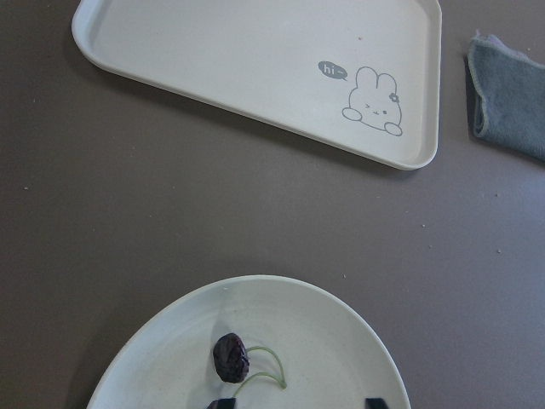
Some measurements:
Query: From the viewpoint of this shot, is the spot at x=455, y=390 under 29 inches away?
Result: yes
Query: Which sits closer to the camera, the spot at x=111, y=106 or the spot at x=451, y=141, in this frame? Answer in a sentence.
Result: Of the spot at x=111, y=106 and the spot at x=451, y=141, the camera is closer to the spot at x=111, y=106.
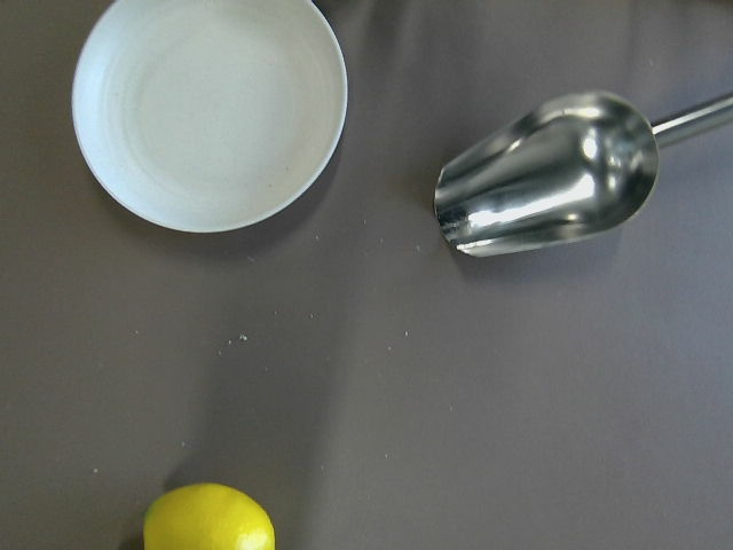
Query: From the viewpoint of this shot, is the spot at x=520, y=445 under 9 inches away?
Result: no
